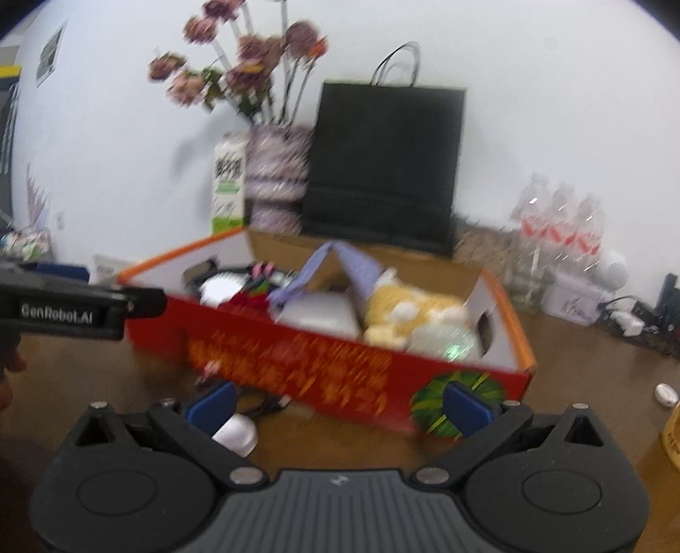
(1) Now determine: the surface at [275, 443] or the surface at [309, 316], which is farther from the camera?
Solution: The surface at [309, 316].
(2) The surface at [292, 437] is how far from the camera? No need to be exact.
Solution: 7 in.
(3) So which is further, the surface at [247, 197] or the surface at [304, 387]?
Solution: The surface at [247, 197].
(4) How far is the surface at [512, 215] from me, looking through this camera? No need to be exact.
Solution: 21 in.
